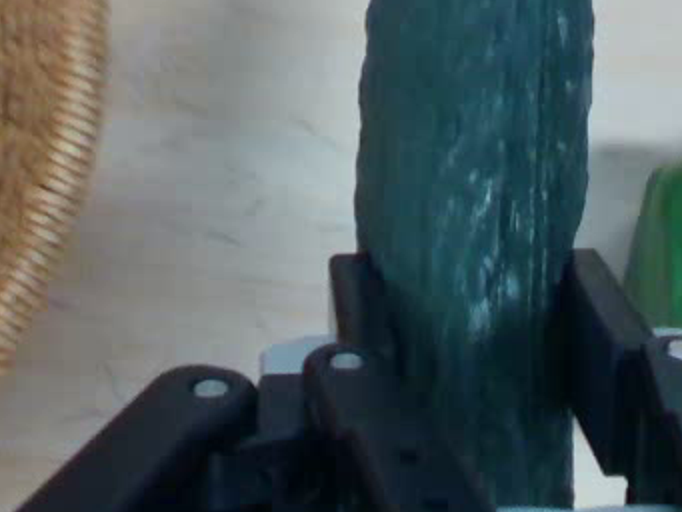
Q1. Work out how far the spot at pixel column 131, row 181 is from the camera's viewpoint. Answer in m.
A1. 0.329 m.

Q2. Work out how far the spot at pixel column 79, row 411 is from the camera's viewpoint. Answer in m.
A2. 0.328 m.

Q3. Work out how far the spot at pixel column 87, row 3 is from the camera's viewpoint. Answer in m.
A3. 0.250 m.

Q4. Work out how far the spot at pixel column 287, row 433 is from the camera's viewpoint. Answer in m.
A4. 0.147 m.

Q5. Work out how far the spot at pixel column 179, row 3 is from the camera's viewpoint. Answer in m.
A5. 0.329 m.

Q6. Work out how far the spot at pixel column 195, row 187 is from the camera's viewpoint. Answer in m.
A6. 0.329 m.

